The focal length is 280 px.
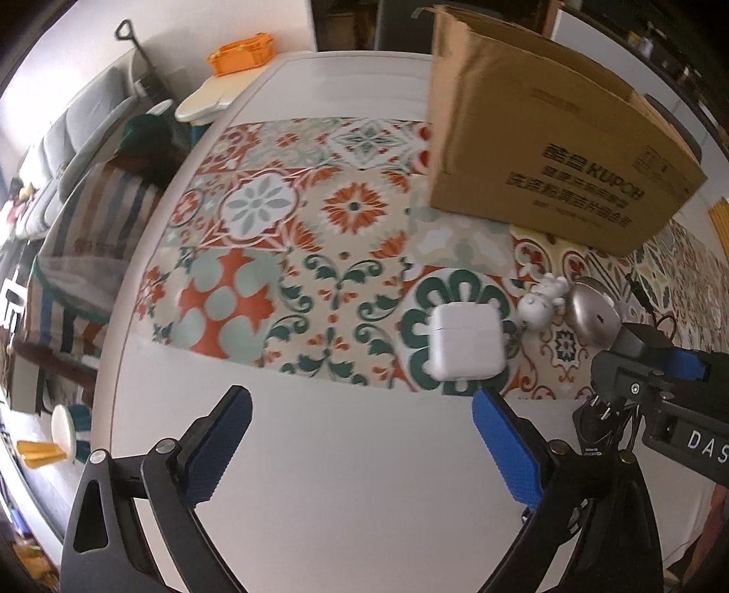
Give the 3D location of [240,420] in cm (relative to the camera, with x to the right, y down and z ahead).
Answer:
(-4.7, 4.3, 9.6)

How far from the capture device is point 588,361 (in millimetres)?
173

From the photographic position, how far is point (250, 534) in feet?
0.47

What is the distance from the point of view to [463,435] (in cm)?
16.4

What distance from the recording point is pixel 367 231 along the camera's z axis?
0.22 meters

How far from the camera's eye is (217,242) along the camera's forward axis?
0.728ft

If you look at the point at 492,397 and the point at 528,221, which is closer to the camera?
the point at 492,397

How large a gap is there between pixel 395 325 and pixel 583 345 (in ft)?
0.54

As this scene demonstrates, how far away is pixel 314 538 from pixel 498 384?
0.17 meters

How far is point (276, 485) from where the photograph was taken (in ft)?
0.52

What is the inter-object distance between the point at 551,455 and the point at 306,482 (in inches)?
5.97

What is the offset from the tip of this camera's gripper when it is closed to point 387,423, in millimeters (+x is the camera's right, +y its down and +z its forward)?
(17, 38, 39)

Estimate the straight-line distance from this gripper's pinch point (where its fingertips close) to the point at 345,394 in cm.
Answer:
5.2

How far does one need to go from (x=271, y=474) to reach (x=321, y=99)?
1.379 feet

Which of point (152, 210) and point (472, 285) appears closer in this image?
point (472, 285)

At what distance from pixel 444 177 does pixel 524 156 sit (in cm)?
6.1

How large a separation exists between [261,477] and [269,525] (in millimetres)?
39

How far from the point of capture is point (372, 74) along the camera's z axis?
328 millimetres

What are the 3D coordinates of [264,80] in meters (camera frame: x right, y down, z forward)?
(-0.169, -0.402, 0.345)

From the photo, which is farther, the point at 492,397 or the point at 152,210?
the point at 152,210

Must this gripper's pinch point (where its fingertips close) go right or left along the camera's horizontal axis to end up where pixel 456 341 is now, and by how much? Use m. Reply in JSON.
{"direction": "right", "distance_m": 0.055}

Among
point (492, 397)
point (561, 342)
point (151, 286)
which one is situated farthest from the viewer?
point (151, 286)

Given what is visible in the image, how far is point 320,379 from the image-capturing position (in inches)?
7.11

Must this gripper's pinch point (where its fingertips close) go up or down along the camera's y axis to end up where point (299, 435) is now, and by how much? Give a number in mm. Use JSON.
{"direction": "down", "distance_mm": 48}

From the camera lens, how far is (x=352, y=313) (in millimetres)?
195

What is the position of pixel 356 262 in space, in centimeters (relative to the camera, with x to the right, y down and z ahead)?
(-0.4, -3.5, 20.8)

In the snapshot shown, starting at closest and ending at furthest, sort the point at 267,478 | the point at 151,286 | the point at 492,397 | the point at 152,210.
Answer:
the point at 492,397 < the point at 267,478 < the point at 151,286 < the point at 152,210
